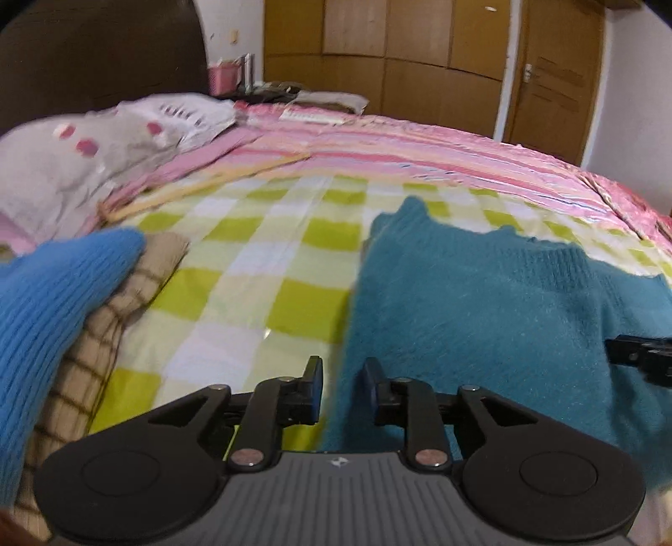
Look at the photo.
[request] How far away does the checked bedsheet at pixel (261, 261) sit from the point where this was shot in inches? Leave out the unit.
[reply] 10.9
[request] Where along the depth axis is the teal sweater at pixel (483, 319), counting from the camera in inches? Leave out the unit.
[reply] 7.2
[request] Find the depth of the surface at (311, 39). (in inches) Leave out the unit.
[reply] 62.5
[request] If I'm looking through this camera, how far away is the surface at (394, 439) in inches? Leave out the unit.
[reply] 5.4
